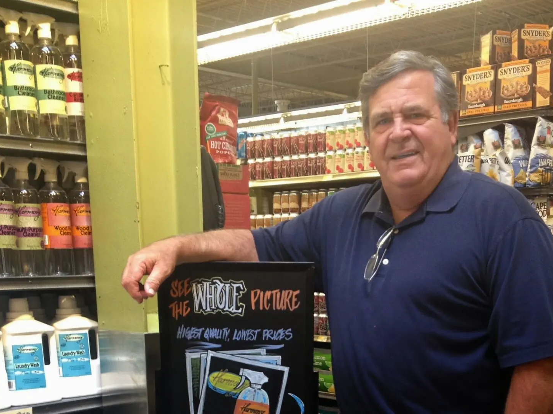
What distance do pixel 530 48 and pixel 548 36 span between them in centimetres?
21

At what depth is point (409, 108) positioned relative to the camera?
64.9 inches

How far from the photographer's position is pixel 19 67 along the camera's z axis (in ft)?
6.59

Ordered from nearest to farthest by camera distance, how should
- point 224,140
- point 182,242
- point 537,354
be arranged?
1. point 537,354
2. point 182,242
3. point 224,140

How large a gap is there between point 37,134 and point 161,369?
1099 mm

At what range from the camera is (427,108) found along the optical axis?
165 cm

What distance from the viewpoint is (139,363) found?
1.94 meters

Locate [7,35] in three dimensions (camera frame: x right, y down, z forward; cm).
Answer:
(-105, -67, 207)

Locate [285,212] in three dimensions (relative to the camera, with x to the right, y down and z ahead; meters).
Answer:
(0.08, 0.05, 5.20)

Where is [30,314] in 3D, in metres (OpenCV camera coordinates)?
(-0.95, 0.42, 2.06)

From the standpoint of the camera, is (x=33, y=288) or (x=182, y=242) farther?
(x=33, y=288)

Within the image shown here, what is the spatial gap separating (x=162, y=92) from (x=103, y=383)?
1188mm

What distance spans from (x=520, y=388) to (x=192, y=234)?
1.07 meters

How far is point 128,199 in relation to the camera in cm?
203

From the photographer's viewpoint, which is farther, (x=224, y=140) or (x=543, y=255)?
(x=224, y=140)

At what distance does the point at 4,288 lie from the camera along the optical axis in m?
1.94

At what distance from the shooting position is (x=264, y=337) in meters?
1.51

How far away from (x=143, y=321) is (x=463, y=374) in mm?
1136

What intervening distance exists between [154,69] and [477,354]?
1.52 meters

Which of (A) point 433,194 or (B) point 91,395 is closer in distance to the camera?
(A) point 433,194

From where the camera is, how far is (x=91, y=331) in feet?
7.18

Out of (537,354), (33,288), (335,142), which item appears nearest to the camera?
(537,354)

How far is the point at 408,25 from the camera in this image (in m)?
9.62
